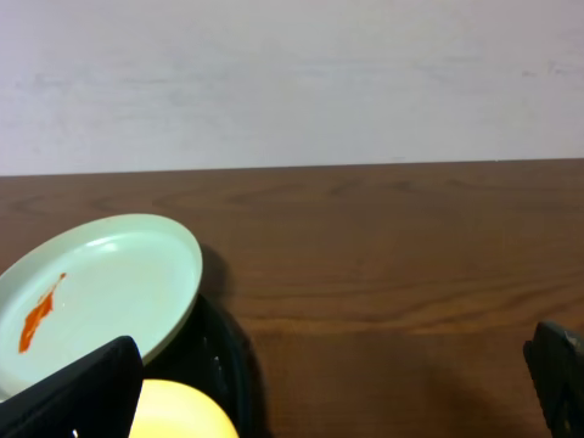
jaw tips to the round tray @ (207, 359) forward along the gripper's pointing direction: 15.1 centimetres
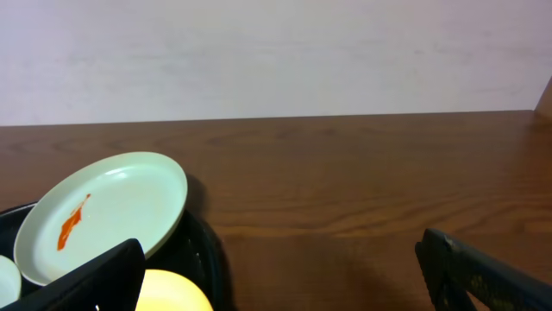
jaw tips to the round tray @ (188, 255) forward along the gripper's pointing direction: 15.1 centimetres
